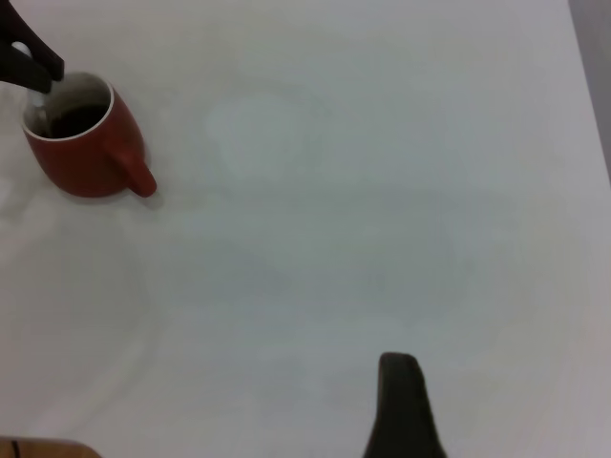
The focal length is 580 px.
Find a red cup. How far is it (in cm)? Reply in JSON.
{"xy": [96, 162], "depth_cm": 53.2}
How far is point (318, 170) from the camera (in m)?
0.58
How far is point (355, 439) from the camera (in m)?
0.45
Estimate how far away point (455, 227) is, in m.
0.54
